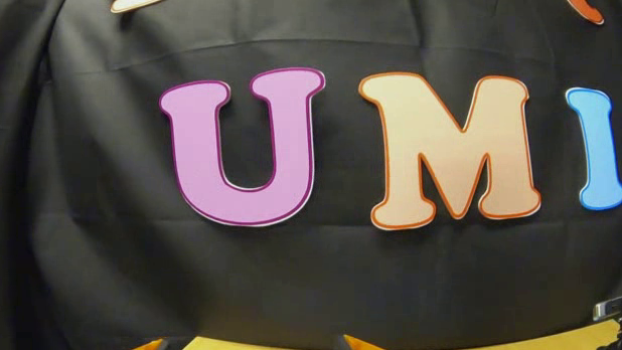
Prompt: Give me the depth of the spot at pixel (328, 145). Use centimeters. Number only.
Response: 52.3

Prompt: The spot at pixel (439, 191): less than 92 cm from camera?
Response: Yes.

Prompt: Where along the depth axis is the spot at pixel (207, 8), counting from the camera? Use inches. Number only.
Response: 21.5

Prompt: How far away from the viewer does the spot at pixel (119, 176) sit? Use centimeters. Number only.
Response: 55.4

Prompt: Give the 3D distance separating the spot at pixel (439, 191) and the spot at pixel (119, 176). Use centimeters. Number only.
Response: 59.5

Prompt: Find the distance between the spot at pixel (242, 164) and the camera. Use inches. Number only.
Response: 21.1

